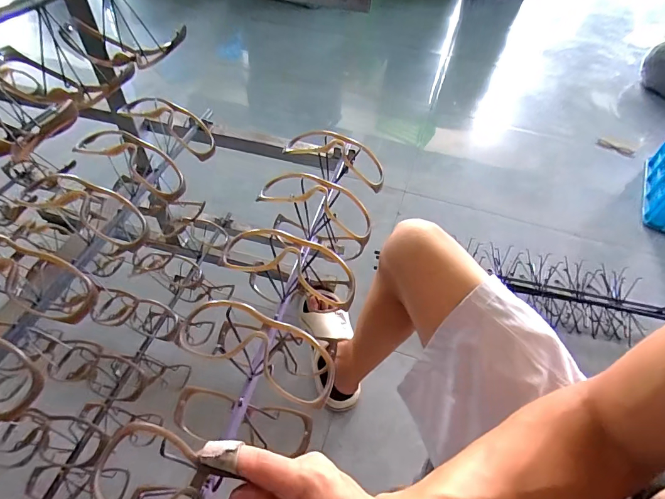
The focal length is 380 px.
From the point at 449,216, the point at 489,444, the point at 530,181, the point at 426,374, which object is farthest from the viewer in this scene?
the point at 530,181

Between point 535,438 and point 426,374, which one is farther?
point 426,374

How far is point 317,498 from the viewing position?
0.244 meters

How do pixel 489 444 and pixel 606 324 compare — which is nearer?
pixel 489 444

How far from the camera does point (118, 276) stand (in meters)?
0.632

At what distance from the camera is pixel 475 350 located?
42.9 cm

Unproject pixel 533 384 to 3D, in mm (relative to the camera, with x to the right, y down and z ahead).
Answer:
(212, 143, 406)

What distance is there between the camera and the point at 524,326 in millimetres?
430

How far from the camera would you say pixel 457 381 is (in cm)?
43.3

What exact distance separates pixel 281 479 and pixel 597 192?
1.587 meters

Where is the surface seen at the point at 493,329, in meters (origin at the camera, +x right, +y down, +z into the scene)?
(0.180, 0.089, 0.429)

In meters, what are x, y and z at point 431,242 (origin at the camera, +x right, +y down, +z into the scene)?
(0.123, -0.009, 0.474)

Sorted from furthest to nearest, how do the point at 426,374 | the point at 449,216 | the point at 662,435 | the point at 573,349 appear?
1. the point at 449,216
2. the point at 573,349
3. the point at 426,374
4. the point at 662,435

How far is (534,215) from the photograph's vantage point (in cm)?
125.9

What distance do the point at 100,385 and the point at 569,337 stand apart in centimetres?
98.7

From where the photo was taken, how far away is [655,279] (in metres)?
1.174

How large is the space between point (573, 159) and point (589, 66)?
123.5 cm

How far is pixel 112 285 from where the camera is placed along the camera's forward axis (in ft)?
2.072

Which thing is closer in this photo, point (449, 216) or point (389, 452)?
point (389, 452)

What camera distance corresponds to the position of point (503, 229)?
117.9 centimetres

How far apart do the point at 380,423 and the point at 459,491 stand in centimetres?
53.0

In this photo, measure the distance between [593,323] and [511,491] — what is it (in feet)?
2.682

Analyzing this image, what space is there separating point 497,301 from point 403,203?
75.5 centimetres
